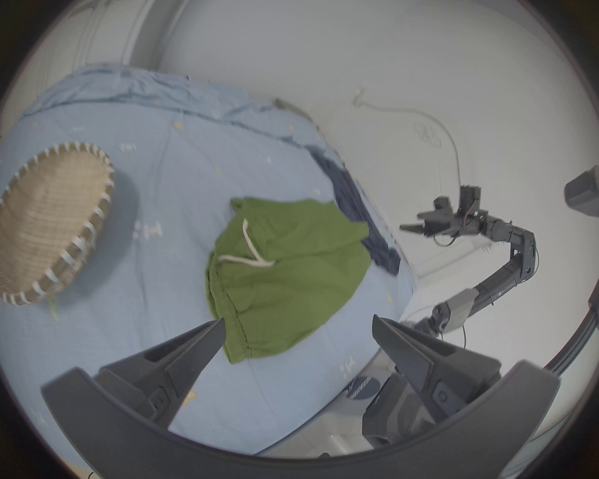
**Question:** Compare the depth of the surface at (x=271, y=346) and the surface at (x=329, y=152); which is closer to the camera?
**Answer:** The surface at (x=271, y=346) is closer.

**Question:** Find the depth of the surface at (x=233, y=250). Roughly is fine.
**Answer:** I'd estimate 24 cm.

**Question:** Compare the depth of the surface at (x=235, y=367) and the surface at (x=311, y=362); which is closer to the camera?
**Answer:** The surface at (x=235, y=367), by the look of it.

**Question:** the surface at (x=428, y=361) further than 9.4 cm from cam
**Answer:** No

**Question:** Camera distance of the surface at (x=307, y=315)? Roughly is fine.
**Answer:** That's 27 cm.

